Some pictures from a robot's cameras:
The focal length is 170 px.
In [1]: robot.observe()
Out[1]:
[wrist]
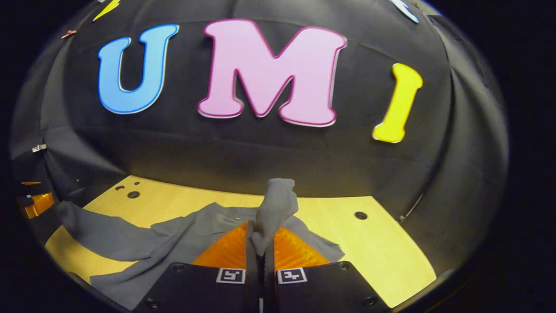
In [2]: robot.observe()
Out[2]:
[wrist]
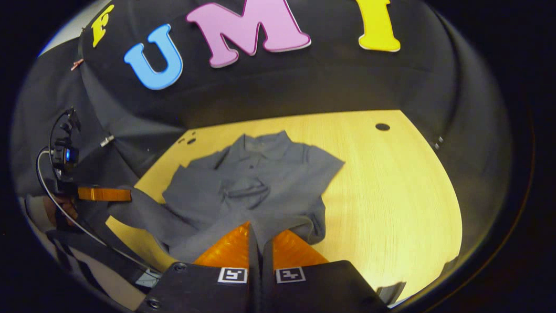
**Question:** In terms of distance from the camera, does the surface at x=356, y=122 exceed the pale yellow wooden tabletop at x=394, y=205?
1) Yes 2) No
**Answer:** 1)

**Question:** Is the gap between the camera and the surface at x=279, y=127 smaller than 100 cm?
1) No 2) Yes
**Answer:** 2)

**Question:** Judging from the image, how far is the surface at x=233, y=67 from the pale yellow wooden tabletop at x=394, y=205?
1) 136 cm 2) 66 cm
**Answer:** 2)

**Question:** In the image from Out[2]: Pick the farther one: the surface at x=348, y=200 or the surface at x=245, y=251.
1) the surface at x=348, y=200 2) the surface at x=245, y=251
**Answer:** 1)

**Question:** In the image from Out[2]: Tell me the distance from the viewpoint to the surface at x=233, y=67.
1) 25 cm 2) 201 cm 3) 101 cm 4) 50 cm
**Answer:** 4)

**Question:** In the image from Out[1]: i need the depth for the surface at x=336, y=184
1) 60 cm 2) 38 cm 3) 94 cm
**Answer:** 1)

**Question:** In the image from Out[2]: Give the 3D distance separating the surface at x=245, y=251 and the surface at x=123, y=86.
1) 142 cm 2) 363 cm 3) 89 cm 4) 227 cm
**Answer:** 3)

